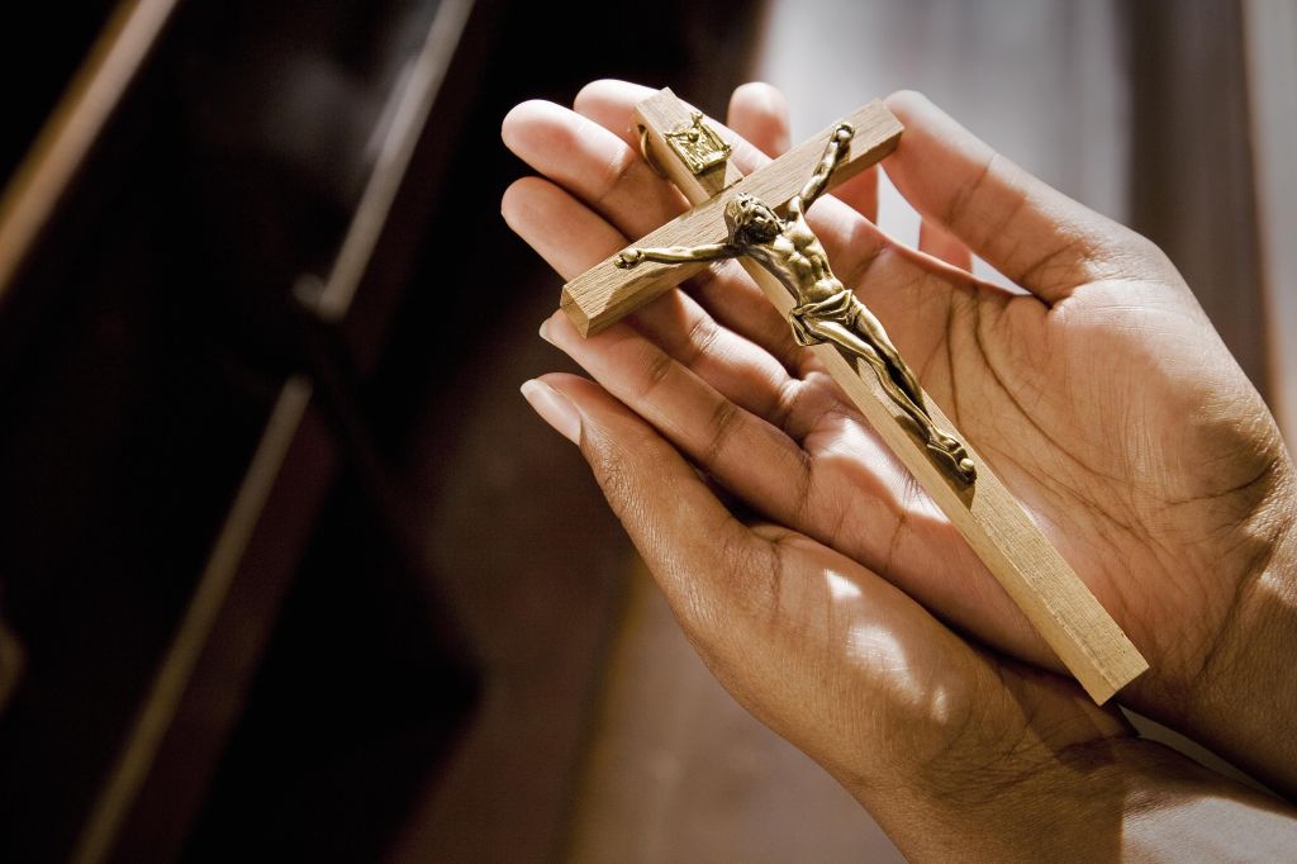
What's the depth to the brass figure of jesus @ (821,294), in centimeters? Approximately 30.1 centimeters
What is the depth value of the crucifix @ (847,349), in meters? Approximately 0.298 meters
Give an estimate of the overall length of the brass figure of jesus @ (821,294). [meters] Approximately 0.083 meters
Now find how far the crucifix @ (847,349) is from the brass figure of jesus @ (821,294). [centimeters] Approximately 1.4 centimeters
